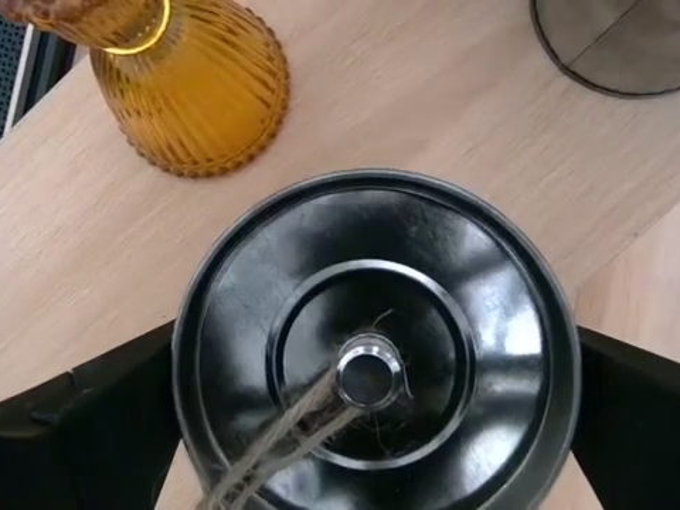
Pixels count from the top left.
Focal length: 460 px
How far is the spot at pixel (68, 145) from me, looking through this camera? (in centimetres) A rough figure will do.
18
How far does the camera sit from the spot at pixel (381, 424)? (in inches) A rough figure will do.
3
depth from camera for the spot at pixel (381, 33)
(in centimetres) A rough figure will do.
18
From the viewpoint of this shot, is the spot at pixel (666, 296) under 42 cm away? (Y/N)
Y
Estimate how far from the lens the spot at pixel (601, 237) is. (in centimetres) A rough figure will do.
17
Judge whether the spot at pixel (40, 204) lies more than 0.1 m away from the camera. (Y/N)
Y
